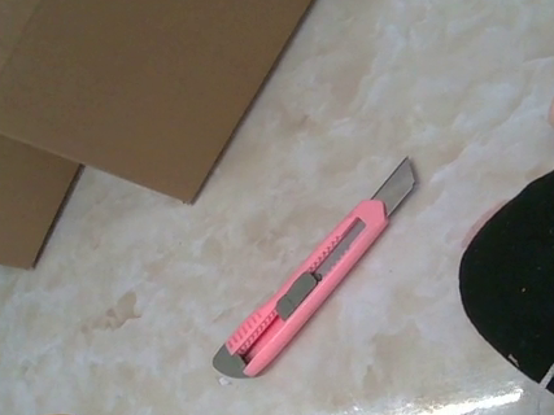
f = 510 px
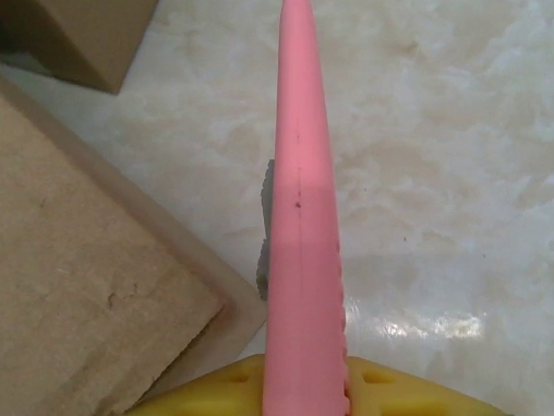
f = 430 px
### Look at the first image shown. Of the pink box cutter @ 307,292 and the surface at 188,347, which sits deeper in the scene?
the surface at 188,347

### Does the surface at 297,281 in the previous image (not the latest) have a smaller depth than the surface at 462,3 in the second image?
no

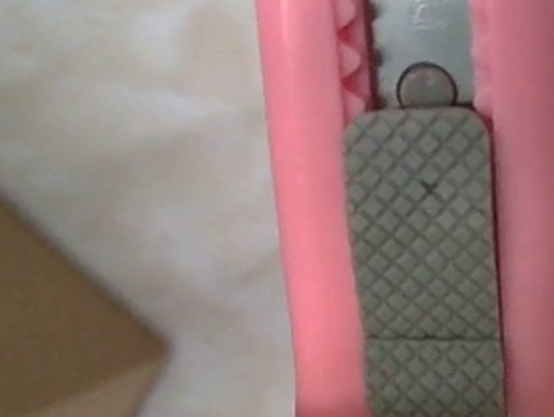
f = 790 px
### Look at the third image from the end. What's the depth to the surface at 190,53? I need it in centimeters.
35.4 cm

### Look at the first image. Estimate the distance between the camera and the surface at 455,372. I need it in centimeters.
26.5 cm

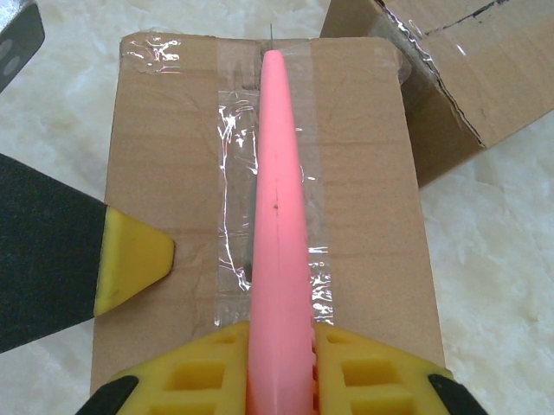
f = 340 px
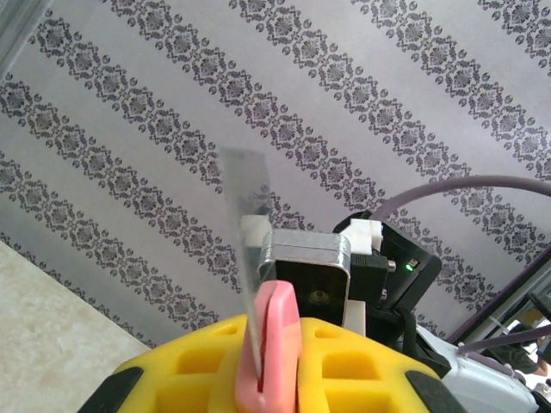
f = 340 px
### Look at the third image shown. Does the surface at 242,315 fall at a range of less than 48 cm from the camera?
yes

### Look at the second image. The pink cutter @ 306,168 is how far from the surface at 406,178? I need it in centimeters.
17.0 cm

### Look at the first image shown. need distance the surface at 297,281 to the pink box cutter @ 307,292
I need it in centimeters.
1.0 cm

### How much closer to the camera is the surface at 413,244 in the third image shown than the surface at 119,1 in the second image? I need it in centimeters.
16.3 cm

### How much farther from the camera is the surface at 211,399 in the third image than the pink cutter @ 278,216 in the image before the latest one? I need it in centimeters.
12.2 cm

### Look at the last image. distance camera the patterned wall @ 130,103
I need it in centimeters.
61.1 cm

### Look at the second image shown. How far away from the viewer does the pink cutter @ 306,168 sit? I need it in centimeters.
8.7 cm

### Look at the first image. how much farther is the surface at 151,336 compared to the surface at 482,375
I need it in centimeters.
15.4 cm

